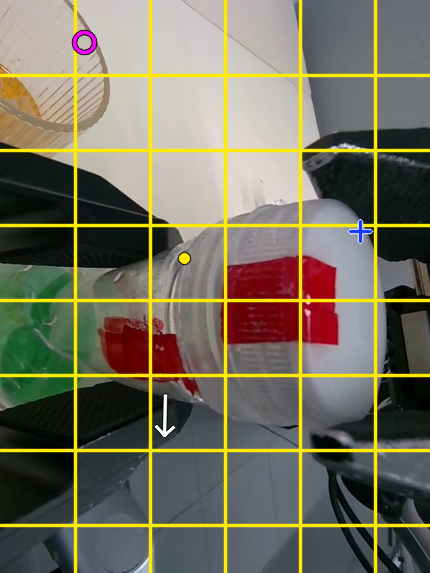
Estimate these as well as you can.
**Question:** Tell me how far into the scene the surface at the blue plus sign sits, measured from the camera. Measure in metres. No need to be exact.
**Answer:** approximately 0.06 m

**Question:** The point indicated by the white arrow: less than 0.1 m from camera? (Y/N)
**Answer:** Y

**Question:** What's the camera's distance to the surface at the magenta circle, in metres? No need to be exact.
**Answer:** approximately 0.16 m

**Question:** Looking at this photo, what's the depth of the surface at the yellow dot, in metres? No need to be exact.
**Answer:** approximately 0.06 m

